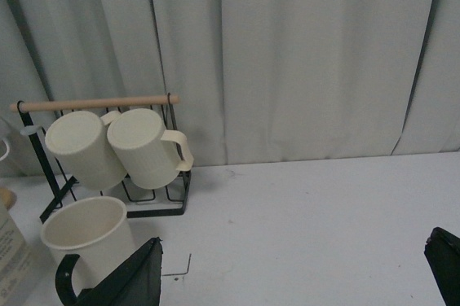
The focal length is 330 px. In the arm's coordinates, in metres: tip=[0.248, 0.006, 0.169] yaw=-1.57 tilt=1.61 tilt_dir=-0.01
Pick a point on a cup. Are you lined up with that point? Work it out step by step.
Cup: pixel (144, 146)
Going straight down, the gripper lands: below the picture
Gap right in the picture ≈ -0.152 m
Gap up in the picture ≈ 0.301 m
Picture right, in the arm's axes = (cos(yaw), sin(yaw)) = (cos(-1.57), sin(-1.57)) = (0.001, -1.000)
Picture up, in the arm's axes = (-sin(yaw), cos(yaw)) = (1.000, 0.001)
Move = gap right · picture right + gap up · picture up = -0.152 · (0.001, -1.000) + 0.301 · (1.000, 0.001) = (0.301, 0.152) m
Goal = tip + move = (0.248, 0.006) + (0.301, 0.152) = (0.549, 0.158) m
Length of the move = √(0.301² + 0.152²) = 0.337 m
Lined up (within 0.02 m)? 0.337 ≥ 0.02, so no
